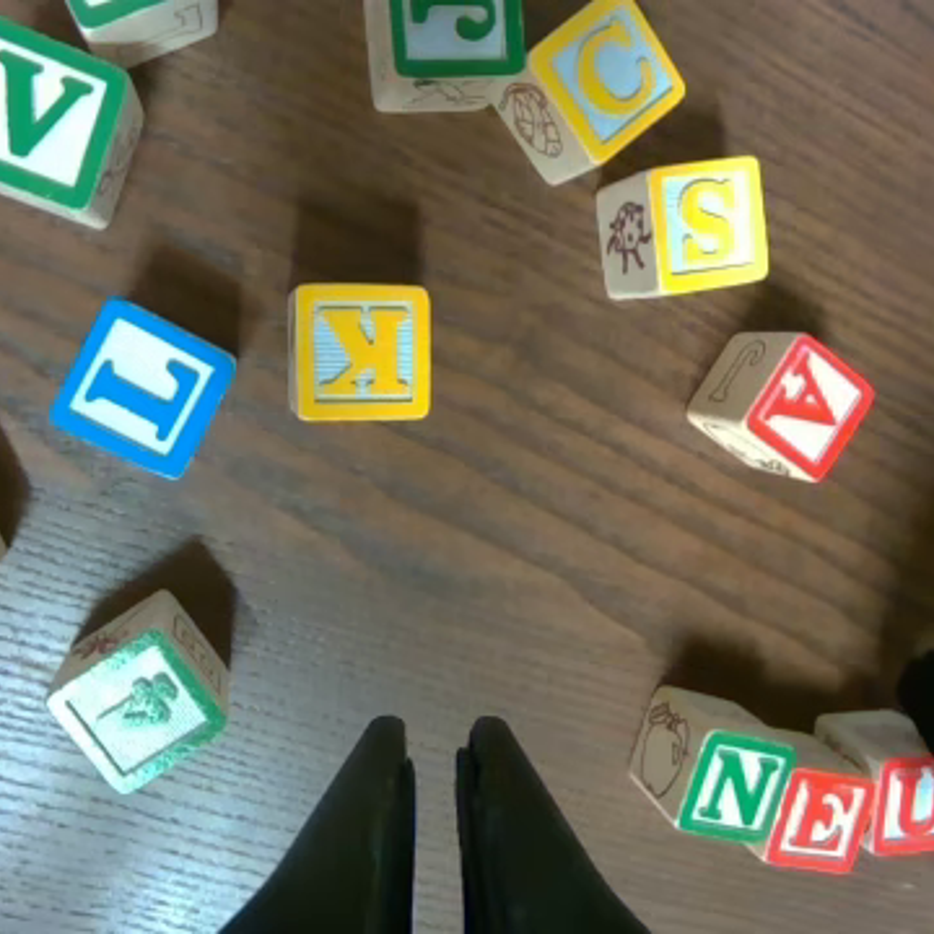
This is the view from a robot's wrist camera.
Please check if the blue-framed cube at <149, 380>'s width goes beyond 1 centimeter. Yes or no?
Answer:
yes
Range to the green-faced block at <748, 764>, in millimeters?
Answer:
228 millimeters
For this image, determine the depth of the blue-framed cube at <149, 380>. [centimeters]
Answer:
17.9 centimeters
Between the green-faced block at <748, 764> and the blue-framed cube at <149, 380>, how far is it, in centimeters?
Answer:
18.3 centimeters
